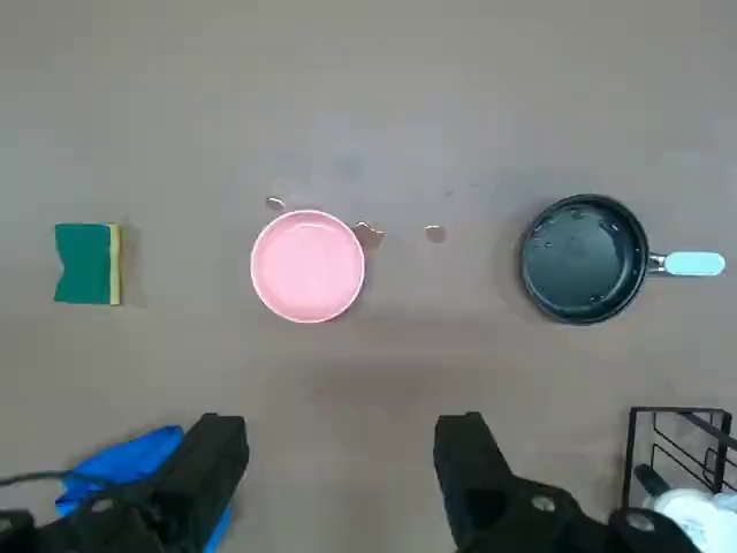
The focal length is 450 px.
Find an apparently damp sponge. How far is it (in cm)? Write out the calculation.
Location: (88, 248)
Opposite edges: (87, 303), (88, 223)
Size in the image = sqrt((88 - 87)^2 + (303 - 223)^2) = 80 px
Actual size ≈ 10.0 cm
Distance = focal length * actual size / size in the image = 450 * 10.0 / 80 = 56.2 cm
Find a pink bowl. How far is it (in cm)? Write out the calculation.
Location: (305, 254)
Opposite edges: (307, 210), (307, 323)
Size in the image = 323 - 210 = 113 px
Actual size ≈ 13.7 cm
Distance = focal length * actual size / size in the image = 450 * 13.7 / 113 = 54.6 cm
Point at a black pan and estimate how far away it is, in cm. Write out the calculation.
Location: (587, 258)
Opposite edges: (592, 194), (634, 297)
Size in the image = sqrt((634 - 592)^2 + (297 - 194)^2) = 111 px
Actual size ≈ 14.2 cm
Distance = focal length * actual size / size in the image = 450 * 14.2 / 111 = 57.6 cm
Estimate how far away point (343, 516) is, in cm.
62.3
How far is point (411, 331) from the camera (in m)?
0.591
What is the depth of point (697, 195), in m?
0.568
